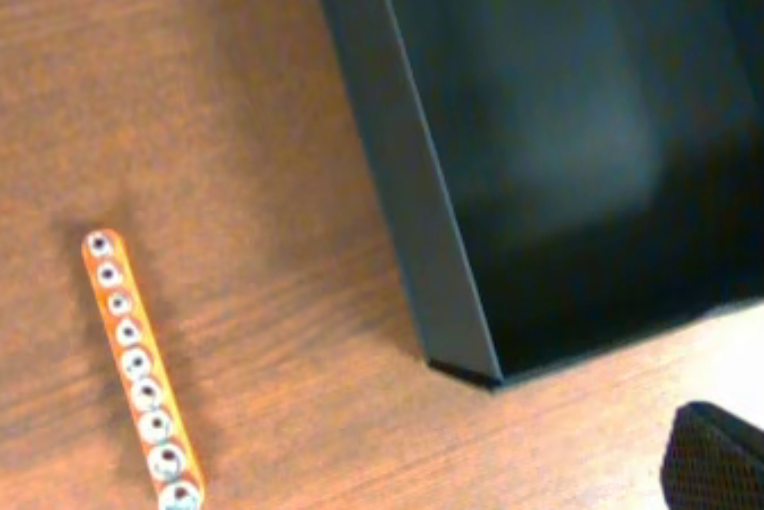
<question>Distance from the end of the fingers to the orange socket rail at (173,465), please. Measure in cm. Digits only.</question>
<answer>21.5</answer>
